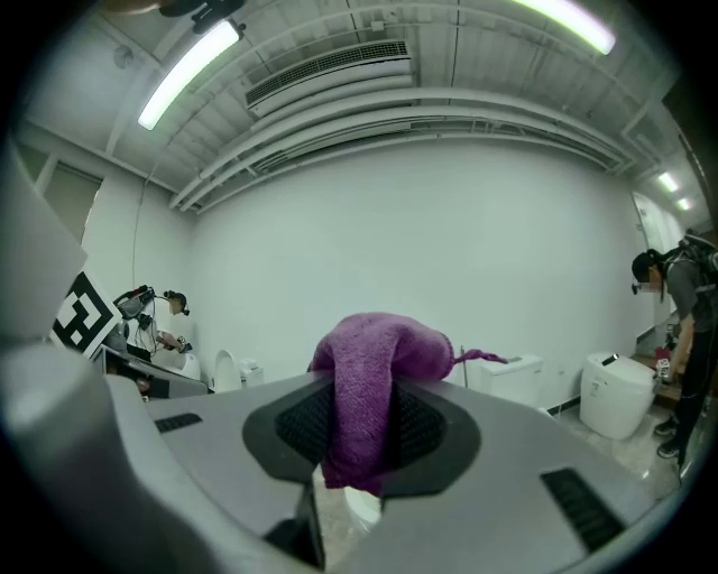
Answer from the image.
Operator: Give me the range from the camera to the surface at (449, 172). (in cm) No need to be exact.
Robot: Roughly 122 cm.
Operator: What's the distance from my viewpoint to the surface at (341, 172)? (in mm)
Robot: Roughly 1438 mm.
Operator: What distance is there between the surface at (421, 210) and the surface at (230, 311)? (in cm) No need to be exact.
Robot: Roughly 210 cm.
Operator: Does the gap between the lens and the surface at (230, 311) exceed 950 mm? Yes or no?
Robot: Yes.
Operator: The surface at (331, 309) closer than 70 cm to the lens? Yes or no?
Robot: No.
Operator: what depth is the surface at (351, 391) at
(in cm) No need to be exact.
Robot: Roughly 8 cm.
